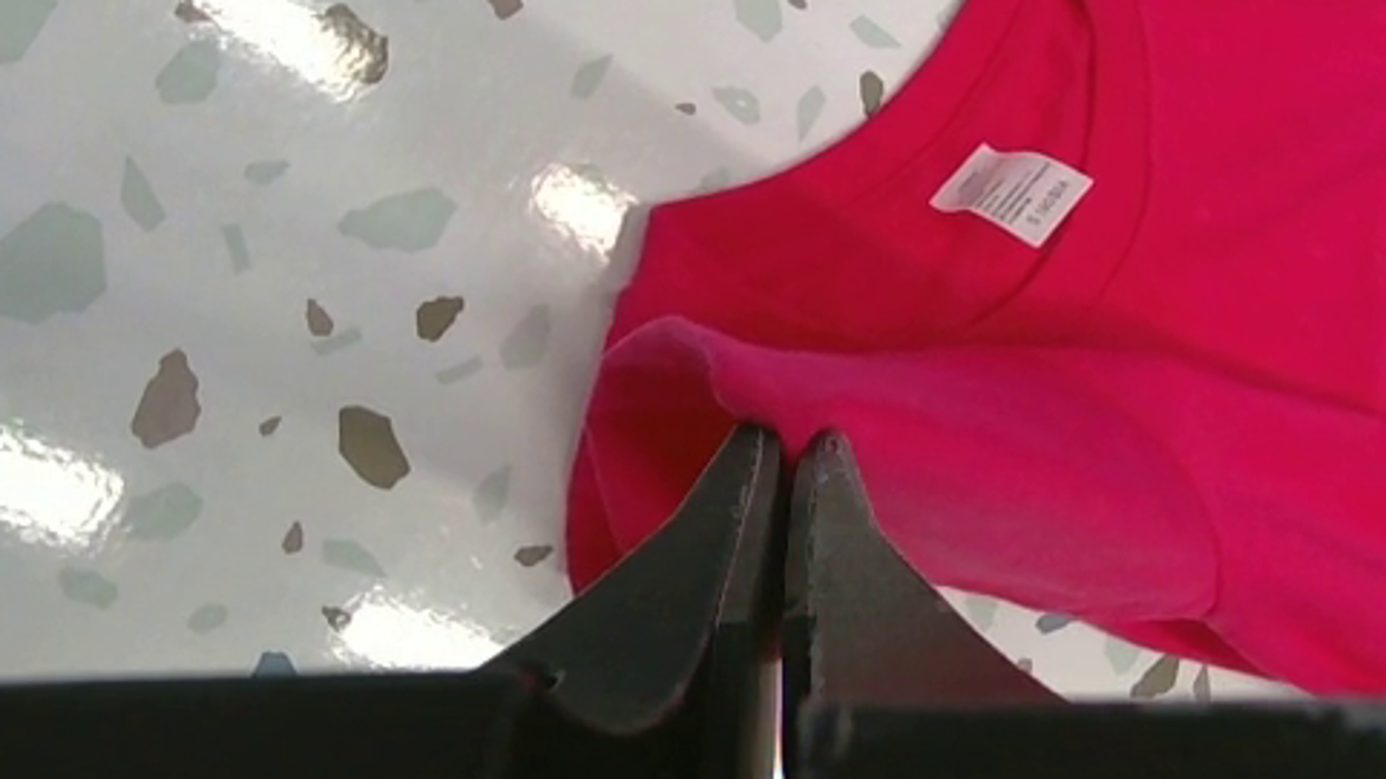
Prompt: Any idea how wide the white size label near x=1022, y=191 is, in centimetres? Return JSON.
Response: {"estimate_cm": 2.2}

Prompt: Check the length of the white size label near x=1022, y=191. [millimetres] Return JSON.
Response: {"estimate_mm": 34}

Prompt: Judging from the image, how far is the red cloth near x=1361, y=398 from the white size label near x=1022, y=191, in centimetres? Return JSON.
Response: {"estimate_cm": 15.6}

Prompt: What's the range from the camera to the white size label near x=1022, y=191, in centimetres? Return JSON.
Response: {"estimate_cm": 31.7}

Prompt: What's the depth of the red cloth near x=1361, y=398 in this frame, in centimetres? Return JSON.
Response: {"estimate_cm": 38.2}

